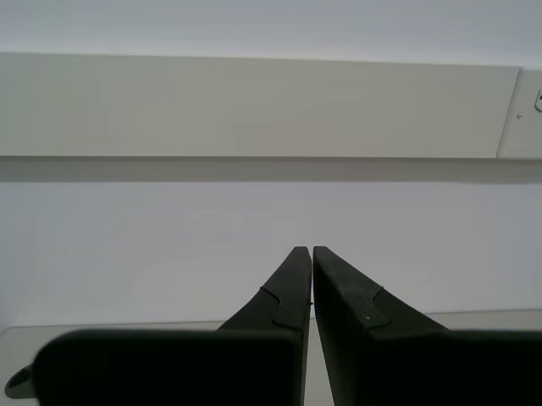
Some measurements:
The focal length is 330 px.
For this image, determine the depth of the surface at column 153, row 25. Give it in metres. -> 0.437
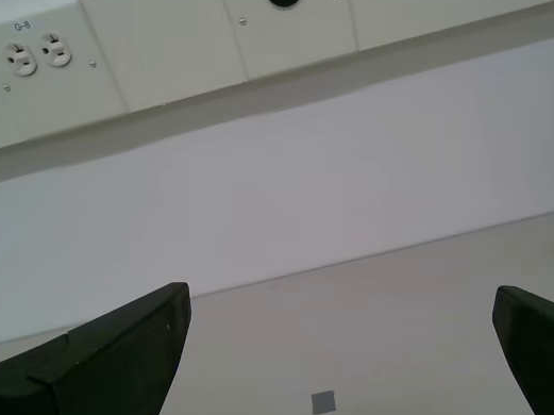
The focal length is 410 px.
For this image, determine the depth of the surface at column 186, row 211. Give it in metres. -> 0.595
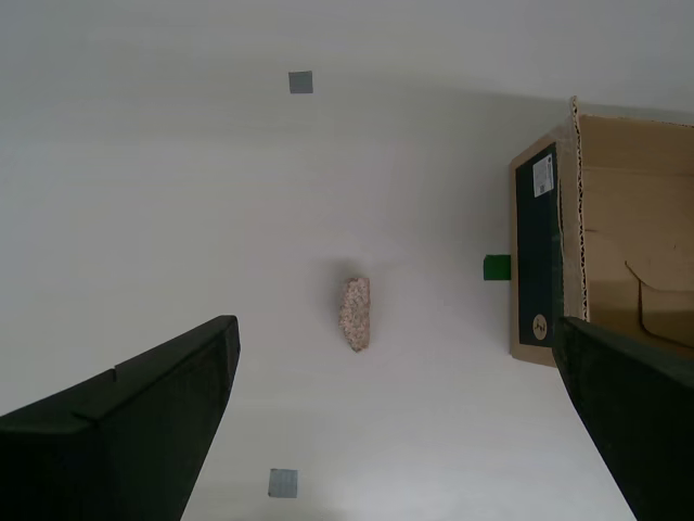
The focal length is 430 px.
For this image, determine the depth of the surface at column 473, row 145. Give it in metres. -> 0.433
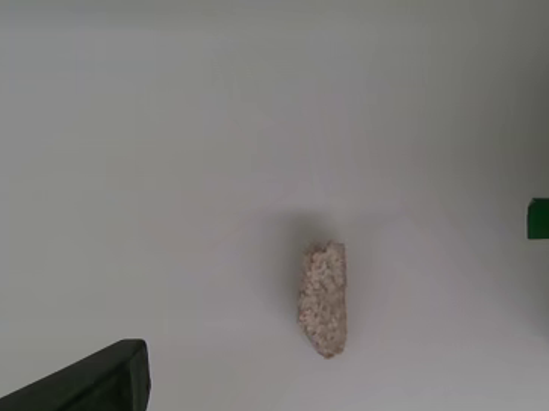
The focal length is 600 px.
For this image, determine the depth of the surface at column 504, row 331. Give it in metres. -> 0.355
